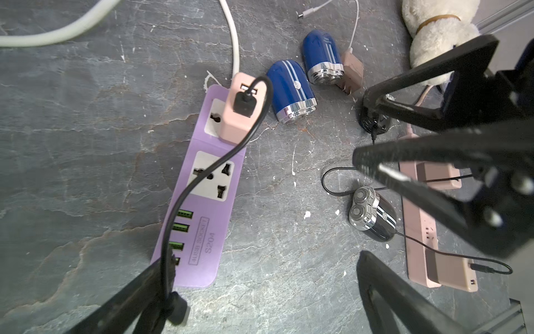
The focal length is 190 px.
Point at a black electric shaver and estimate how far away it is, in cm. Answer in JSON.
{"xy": [371, 214], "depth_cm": 23.7}
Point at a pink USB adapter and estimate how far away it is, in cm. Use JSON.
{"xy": [235, 115], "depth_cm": 13.3}
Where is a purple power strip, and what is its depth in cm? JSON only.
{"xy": [202, 202], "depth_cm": 15.1}
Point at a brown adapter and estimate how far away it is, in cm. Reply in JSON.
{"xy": [351, 72], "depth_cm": 28.5}
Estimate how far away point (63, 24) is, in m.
0.159
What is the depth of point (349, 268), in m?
0.247
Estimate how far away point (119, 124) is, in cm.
16.3
